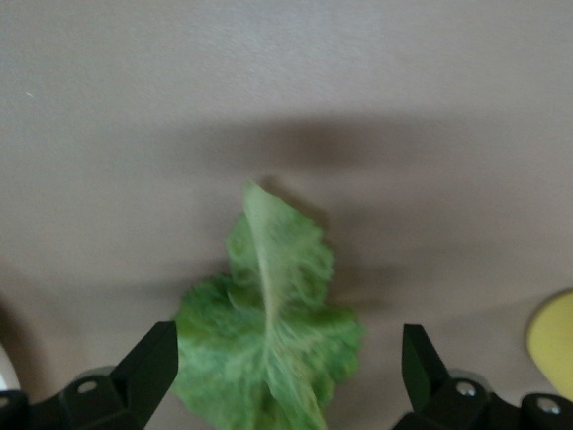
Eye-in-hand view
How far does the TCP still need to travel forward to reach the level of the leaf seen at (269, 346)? 2.1 inches.
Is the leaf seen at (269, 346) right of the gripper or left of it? Left.
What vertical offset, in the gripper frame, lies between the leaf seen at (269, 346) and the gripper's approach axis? 1.3 inches down.
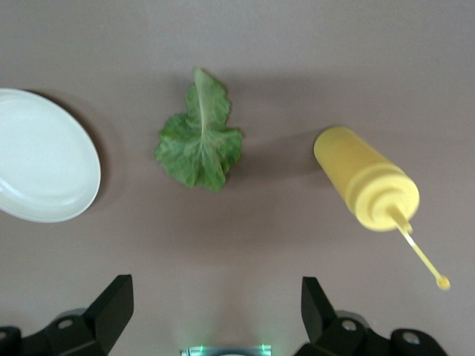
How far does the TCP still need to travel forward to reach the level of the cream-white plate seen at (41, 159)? 10.5 inches.
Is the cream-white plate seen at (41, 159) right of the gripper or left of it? Left.
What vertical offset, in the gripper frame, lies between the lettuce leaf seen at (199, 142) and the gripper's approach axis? 3.3 inches up.
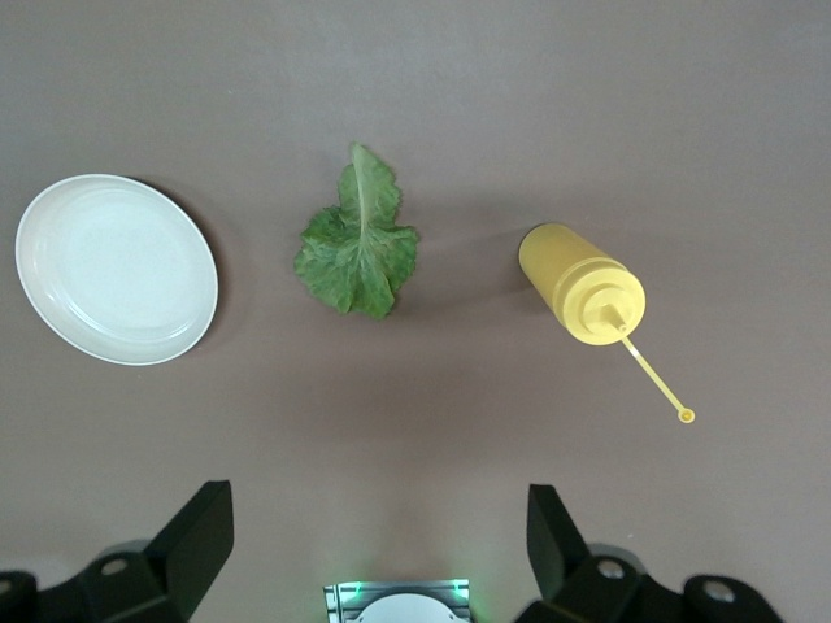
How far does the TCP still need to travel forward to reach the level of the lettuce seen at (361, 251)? 13.8 inches.
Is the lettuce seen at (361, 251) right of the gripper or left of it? Left.
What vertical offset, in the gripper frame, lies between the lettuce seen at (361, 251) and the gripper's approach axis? 3.2 inches up.
